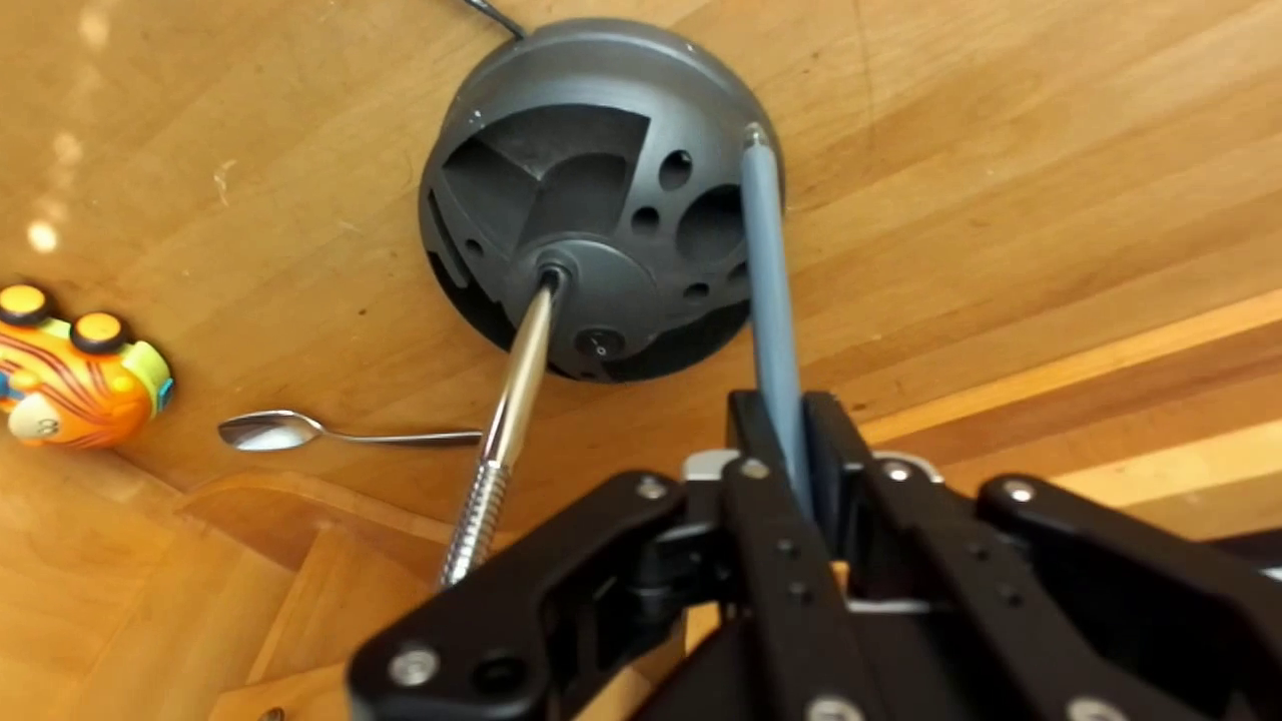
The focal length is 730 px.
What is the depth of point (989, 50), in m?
0.307
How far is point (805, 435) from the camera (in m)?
0.162
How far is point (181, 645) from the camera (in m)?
0.571
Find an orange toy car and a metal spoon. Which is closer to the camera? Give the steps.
Orange toy car: at (86, 382), depth ~ 44.7 cm
Metal spoon: at (260, 432), depth ~ 51.9 cm
Depths: 44.7 < 51.9
Closer to the camera: orange toy car
